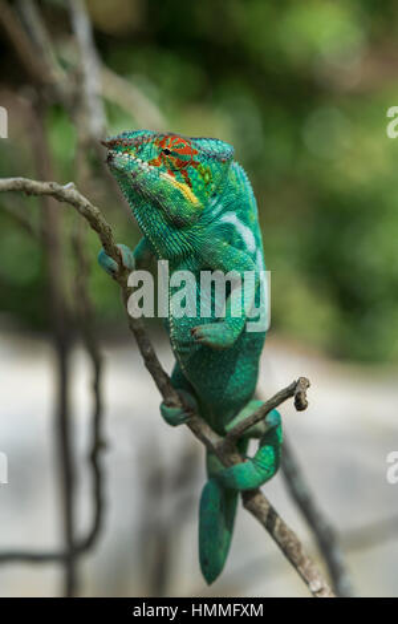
In the actual world, the chameleon @ (x=210, y=345) is how far from pixel (x=197, y=247) in millimeters? -> 56 mm
What's the depth to the chameleon @ (x=210, y=345) in millimeters? -> 611 mm
How far is pixel (x=194, y=194) from where the picture was taken in millimeters? -> 622 mm
